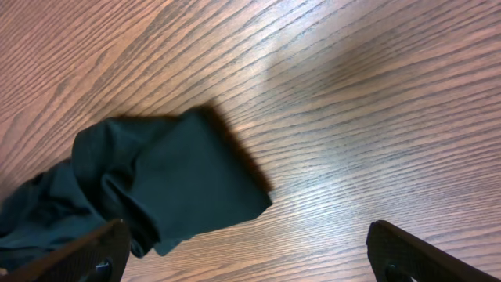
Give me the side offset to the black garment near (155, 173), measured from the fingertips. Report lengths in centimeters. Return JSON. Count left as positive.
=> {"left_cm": 9.7}
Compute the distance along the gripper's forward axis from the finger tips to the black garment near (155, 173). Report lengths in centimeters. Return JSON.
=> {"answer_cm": 15.2}
